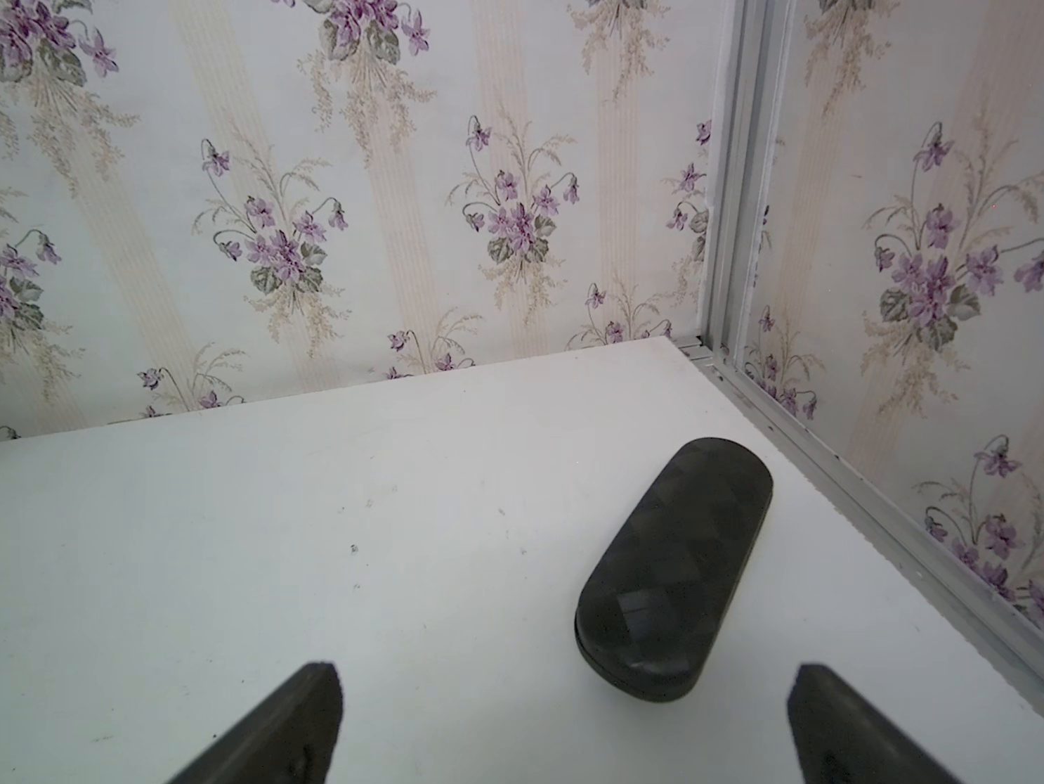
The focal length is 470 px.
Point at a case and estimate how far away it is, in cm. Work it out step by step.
Location: (675, 570)
Opposite edges: (614, 537), (735, 592)
Size in the image = √((735 - 614)² + (592 - 537)²) = 133 px
Physical size ≈ 6.3 cm
Depth = focal length · physical size / size in the image = 470 · 6.3 / 133 = 22.3 cm
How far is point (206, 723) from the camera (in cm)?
20.8
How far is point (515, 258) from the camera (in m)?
0.480
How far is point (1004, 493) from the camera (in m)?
0.287
